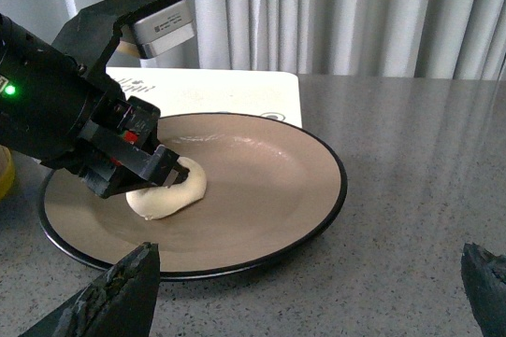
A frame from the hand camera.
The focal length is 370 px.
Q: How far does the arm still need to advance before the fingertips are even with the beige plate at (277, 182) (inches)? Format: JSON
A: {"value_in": 7.8}
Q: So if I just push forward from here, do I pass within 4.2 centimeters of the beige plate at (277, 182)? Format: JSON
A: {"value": false}
